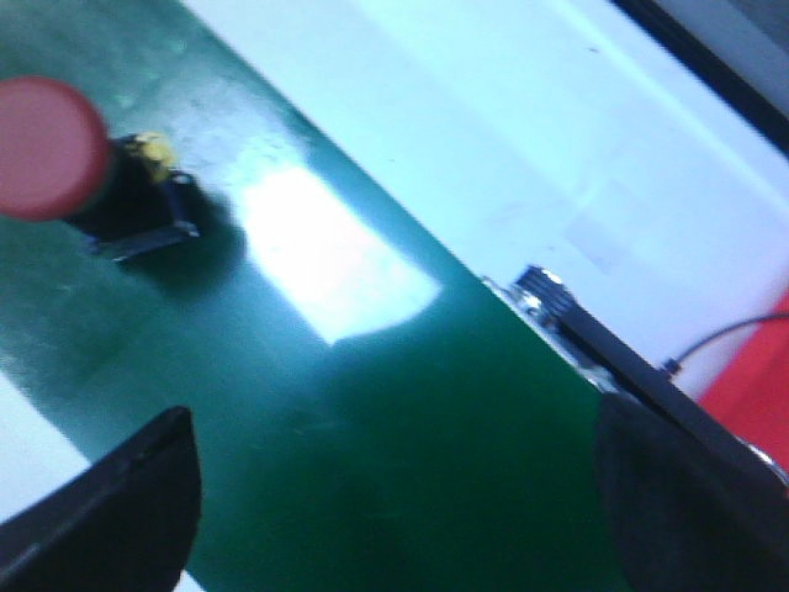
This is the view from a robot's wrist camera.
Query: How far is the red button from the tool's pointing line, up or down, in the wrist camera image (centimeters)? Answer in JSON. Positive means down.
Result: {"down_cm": -5.4}
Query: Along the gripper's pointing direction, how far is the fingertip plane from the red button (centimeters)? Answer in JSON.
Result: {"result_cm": 4.4}
